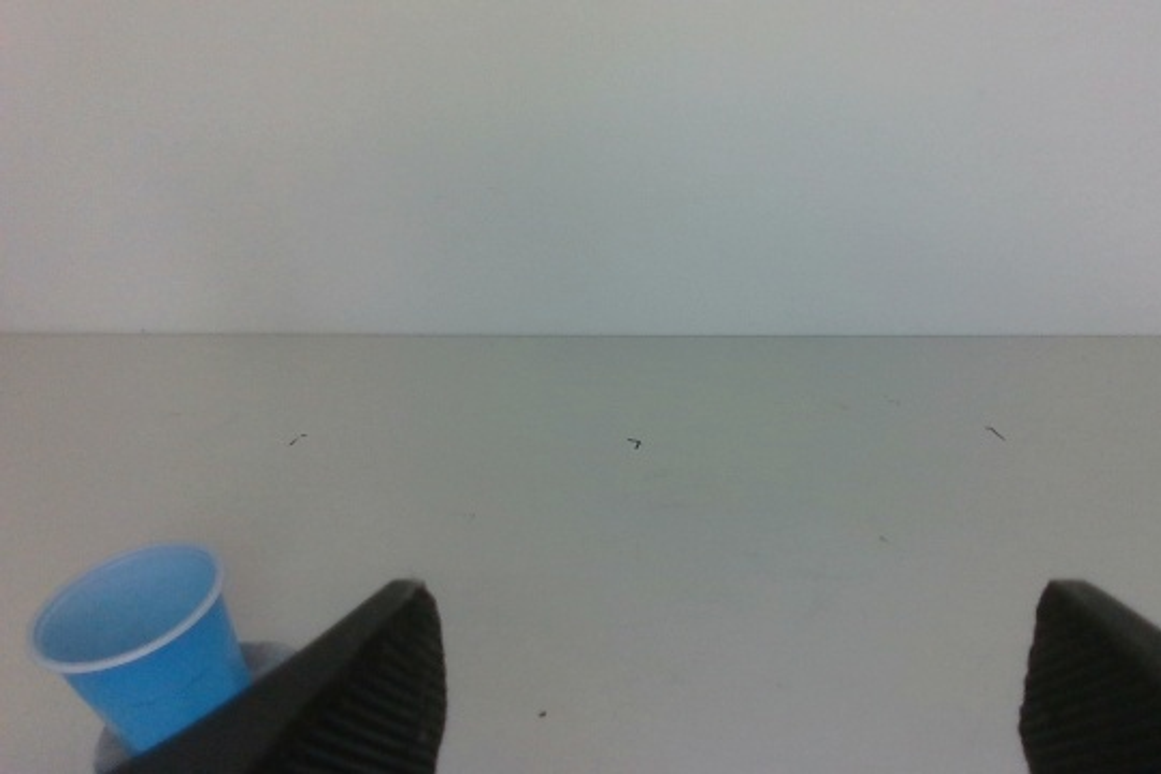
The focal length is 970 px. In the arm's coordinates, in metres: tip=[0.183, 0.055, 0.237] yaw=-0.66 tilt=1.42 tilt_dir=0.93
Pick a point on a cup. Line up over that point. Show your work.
Cup: at (155, 609)
Where the gripper would land: below the image
Error right in the image ≈ -0.248 m
Error up in the image ≈ 0.222 m
Image right, in the arm's axes = (cos(yaw), sin(yaw)) = (cos(-0.66), sin(-0.66)) = (0.790, -0.613)
Image up, in the arm's axes = (-sin(yaw), cos(yaw)) = (0.613, 0.790)
Move = error right × image right + error up × image up = -0.248 × (0.790, -0.613) + 0.222 × (0.613, 0.790) = (-0.060, 0.327) m
Target = tip + move = (0.183, 0.055) + (-0.060, 0.327) = (0.123, 0.382) m
Distance to move = √((-0.060)² + 0.327²) = 0.332 m
Already lined up (within 0.02 m)? 0.332 ≥ 0.02, so no
